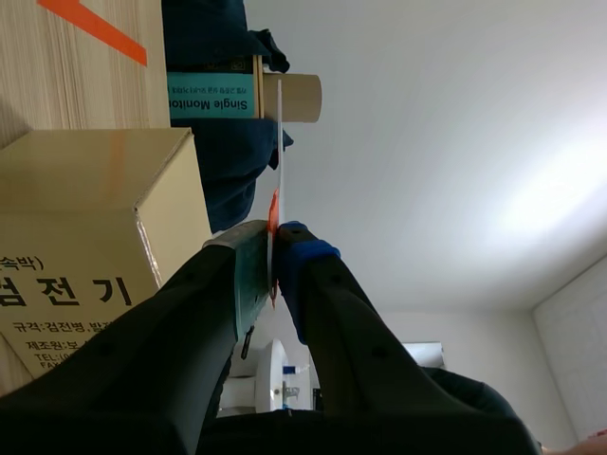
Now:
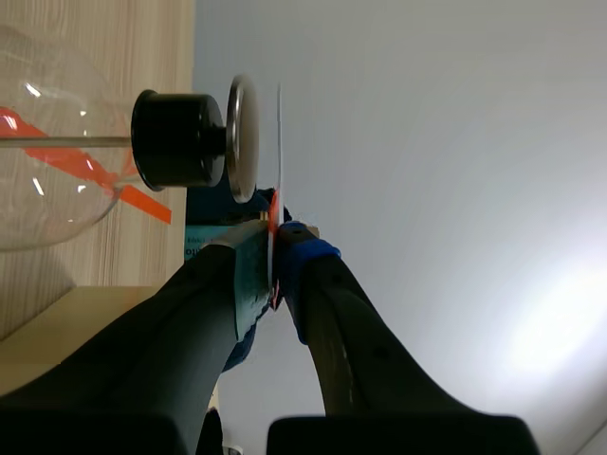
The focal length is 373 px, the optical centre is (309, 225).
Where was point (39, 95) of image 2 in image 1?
out of view
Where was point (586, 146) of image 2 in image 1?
out of view
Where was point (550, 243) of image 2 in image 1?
[572, 100]
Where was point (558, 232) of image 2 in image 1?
[584, 88]
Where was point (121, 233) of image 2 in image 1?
[83, 70]
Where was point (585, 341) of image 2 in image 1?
[582, 204]
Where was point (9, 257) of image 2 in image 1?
out of view
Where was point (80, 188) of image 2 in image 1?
out of view
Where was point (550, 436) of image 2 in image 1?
[528, 286]
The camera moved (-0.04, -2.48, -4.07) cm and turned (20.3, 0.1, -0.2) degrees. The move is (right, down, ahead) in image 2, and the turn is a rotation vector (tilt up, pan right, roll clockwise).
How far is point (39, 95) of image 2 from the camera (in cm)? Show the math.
Match in image 1: out of view, so can't triangulate
Estimated depth ≈ 25.6 cm
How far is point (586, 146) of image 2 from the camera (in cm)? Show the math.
Match in image 1: out of view, so can't triangulate
Estimated depth ≈ 105.4 cm
